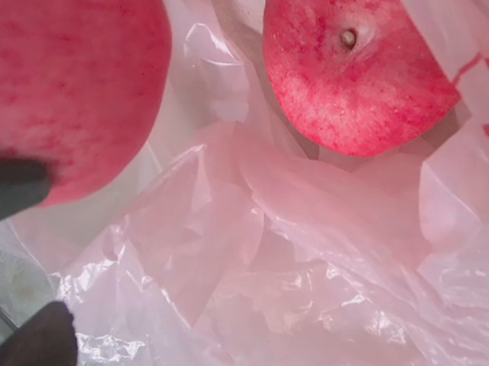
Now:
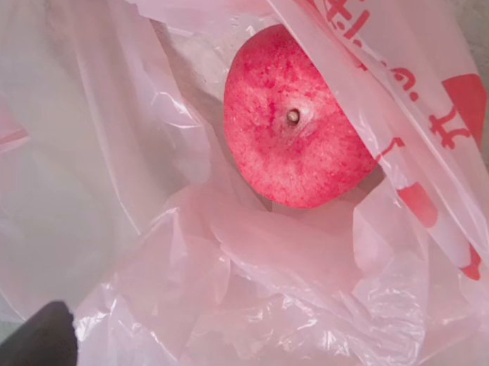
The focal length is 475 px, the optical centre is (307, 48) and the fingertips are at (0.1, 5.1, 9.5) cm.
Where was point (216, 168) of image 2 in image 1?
[255, 110]
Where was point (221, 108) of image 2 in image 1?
[262, 34]
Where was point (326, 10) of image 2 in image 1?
out of view
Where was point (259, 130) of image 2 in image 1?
[304, 50]
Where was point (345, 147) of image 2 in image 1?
[414, 75]
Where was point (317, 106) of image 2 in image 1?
[380, 21]
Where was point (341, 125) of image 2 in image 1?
[410, 45]
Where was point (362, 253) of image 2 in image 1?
[432, 220]
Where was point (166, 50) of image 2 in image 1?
out of view
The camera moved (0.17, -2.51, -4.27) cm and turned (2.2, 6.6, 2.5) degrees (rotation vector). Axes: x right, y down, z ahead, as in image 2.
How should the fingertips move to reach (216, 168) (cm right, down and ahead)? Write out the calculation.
In image 1: (255, 110)
Lens distortion: small, but non-square pixels can throw off triangulation
Depth: about 27.3 cm
Right of the camera: about -5.2 cm
Down from the camera: about 6.4 cm
From the fingertips = (right, down, depth) - fingertips = (-5.2, 6.4, 27.3) - (0.1, 5.1, 9.5) = (-5.3, 1.3, 17.8) cm
Between the fingers? no
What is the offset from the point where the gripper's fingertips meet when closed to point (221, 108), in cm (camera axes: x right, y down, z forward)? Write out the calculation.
In image 1: (262, 34)
Lens distortion: small, but non-square pixels can throw off triangulation
Depth: about 27.9 cm
Right of the camera: about -5.0 cm
Down from the camera: about 3.3 cm
From the fingertips = (right, down, depth) - fingertips = (-5.0, 3.3, 27.9) - (0.1, 5.1, 9.5) = (-5.1, -1.8, 18.4) cm
Between the fingers? no
